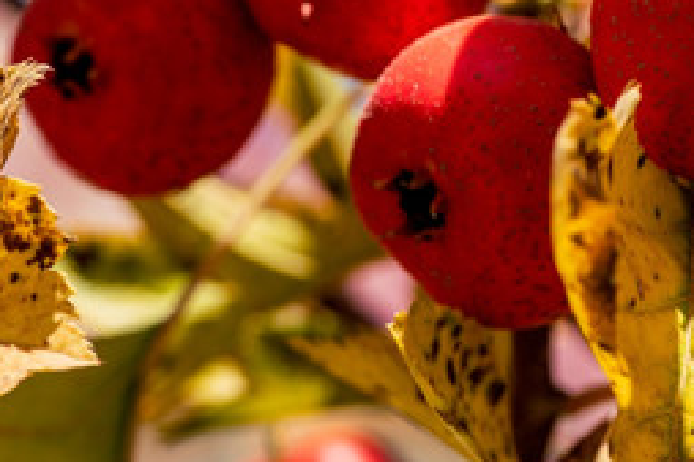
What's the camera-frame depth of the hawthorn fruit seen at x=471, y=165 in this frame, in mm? 125
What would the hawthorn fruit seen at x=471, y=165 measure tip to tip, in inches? 0.6
